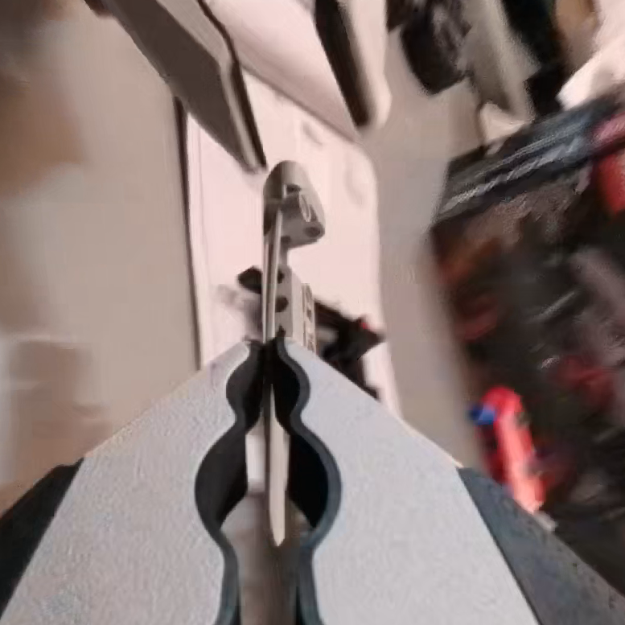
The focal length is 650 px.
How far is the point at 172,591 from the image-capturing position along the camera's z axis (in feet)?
0.231

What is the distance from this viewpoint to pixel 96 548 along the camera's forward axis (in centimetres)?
7.6

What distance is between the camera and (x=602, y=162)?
379mm

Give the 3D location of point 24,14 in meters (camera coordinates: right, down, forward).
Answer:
(-0.098, -0.097, 0.226)

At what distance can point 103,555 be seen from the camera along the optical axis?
0.244ft

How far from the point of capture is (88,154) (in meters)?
0.228

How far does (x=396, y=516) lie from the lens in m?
0.084

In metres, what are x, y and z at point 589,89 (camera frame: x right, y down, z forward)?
(0.182, -0.143, 0.480)

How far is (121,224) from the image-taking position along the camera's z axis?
0.747ft

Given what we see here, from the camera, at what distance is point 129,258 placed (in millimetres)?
225

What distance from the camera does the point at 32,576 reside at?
0.071 meters
